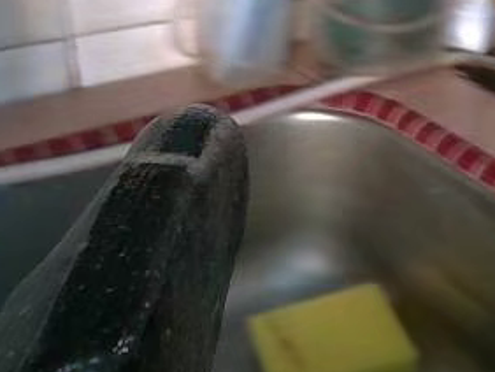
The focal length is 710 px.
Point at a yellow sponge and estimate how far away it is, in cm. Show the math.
Pixel: (332, 346)
Endpoints: (263, 367), (401, 326)
Span in pixels = √((401 - 263)² + (367 - 326)²) = 144 px
Physical span ≈ 9.4 cm
Depth = focal length × physical span / span in pixels = 710 × 9.4 / 144 = 46.3 cm
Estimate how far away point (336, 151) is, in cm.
49.5
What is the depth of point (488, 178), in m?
0.418
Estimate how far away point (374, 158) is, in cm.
48.7
